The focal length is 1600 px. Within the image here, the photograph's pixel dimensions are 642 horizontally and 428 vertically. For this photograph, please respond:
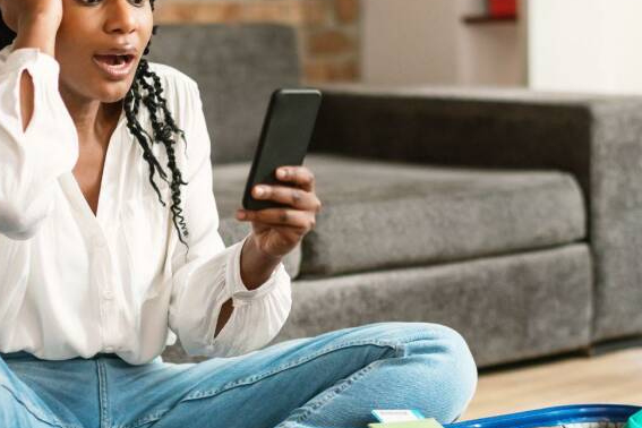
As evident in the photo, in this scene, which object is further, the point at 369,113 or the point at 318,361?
the point at 369,113

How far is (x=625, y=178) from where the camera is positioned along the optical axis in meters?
3.45

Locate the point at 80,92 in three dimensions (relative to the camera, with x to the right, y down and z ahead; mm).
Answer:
(-290, -147, 1949)

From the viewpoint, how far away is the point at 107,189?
6.51 ft

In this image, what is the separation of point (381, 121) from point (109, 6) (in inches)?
78.6

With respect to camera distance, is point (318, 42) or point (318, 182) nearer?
point (318, 182)

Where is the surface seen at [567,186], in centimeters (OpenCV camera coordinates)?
(52, -6, 338)

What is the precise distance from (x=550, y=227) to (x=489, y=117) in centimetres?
38

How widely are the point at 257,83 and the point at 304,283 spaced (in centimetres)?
101

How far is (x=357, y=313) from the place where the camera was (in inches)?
119

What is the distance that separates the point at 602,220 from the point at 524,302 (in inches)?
11.3

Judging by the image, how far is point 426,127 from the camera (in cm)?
376

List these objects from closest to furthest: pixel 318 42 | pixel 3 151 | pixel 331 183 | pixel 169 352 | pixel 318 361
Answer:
1. pixel 3 151
2. pixel 318 361
3. pixel 169 352
4. pixel 331 183
5. pixel 318 42

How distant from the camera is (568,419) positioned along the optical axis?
203 cm

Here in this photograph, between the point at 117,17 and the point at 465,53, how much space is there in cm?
298

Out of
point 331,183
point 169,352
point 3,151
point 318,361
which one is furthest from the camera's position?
point 331,183

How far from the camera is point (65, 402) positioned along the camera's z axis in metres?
1.93

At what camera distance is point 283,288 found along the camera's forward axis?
199 cm

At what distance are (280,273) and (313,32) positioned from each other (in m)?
2.89

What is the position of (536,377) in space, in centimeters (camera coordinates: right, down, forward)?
(44, 33, 322)

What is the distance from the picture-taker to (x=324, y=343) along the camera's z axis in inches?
81.0

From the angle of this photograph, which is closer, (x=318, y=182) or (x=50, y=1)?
(x=50, y=1)

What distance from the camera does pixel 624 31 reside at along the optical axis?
5291 mm
